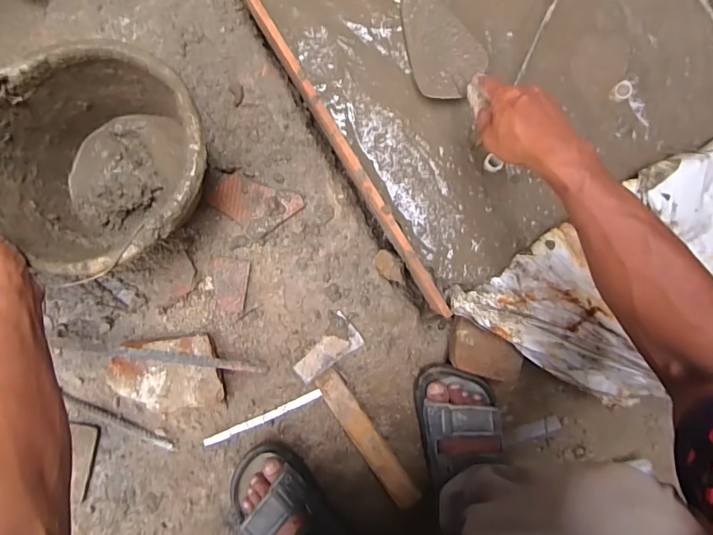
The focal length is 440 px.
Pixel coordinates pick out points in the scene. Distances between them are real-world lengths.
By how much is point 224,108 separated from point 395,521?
0.626 m

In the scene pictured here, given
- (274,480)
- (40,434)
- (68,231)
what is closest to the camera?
(40,434)

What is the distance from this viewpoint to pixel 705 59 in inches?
23.55

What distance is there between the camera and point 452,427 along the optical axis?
1.891 feet

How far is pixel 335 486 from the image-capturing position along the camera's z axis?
0.627 metres

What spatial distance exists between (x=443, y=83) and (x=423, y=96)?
3.3 cm

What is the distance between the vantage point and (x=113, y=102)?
541mm

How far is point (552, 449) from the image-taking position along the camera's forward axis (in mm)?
651

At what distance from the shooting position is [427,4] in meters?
0.563

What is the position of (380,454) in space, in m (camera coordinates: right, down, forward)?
(0.033, 0.259, 0.605)

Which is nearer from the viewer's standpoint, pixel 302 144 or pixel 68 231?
pixel 68 231

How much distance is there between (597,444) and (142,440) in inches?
25.90

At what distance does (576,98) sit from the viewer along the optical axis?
23.31 inches

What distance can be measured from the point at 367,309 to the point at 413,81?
31.4 centimetres

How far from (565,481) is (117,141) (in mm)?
617

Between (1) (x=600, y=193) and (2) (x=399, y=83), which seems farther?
(2) (x=399, y=83)

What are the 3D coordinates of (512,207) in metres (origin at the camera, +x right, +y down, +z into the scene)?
(0.209, -0.080, 0.587)

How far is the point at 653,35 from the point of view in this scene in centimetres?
59.0

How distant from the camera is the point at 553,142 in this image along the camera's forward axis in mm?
397

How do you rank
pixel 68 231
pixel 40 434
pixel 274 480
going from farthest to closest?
pixel 274 480 → pixel 68 231 → pixel 40 434

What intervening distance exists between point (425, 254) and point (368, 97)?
21.9 centimetres

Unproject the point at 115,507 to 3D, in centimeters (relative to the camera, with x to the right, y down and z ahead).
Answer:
(-33.8, 33.7, 61.4)
